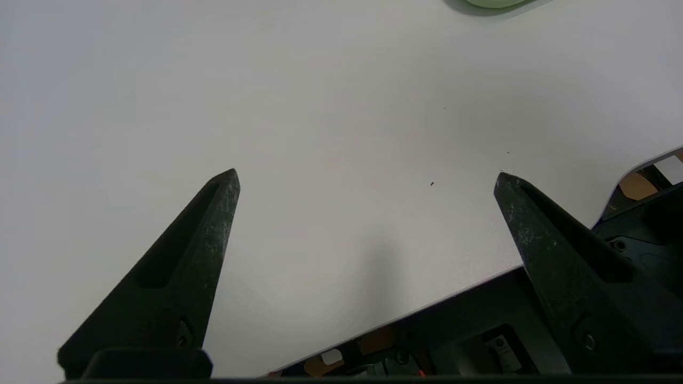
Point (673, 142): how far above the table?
0.0 inches.
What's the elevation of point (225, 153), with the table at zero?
0.0 inches.
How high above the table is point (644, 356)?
4.9 inches.
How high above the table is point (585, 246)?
4.3 inches.
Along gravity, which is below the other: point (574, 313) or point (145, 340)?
Point (574, 313).
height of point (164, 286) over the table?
5.2 inches.
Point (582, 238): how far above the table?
4.3 inches.
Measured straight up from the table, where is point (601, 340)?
4.6 inches.
